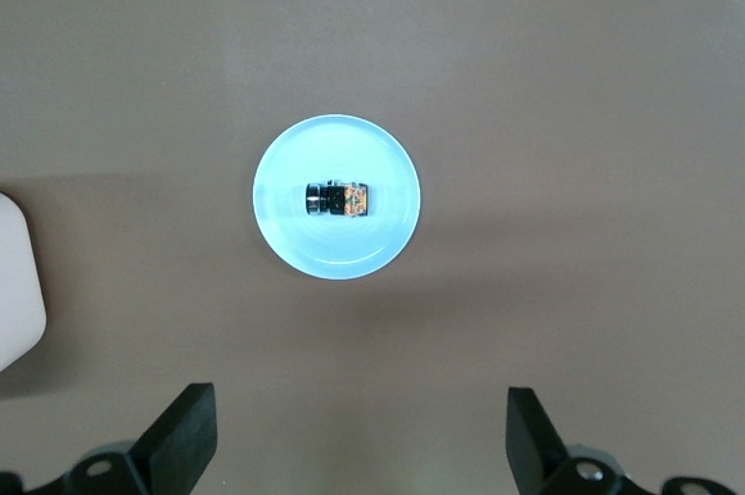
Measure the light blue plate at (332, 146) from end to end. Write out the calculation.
True size ≈ 18.4 cm
Edges: (253, 196), (419, 196)
Size in the image = 419 - 253 = 166 px
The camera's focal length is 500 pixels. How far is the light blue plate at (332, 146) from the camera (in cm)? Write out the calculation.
Depth = focal length * true size / size in the image = 500 * 18.4 / 166 = 55.4 cm
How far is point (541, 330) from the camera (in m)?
0.607
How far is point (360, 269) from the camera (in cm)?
57.1
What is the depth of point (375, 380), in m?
0.613
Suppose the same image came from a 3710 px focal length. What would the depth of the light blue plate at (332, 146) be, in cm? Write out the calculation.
Depth = focal length * true size / size in the image = 3710 * 18.4 / 166 = 411.2 cm
